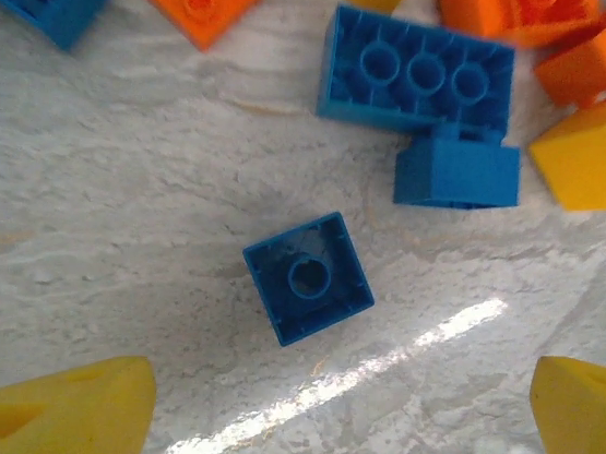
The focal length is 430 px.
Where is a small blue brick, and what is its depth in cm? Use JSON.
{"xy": [443, 170], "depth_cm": 13.1}
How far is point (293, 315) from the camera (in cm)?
13.8
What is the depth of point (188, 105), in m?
0.14
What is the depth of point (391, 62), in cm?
13.8
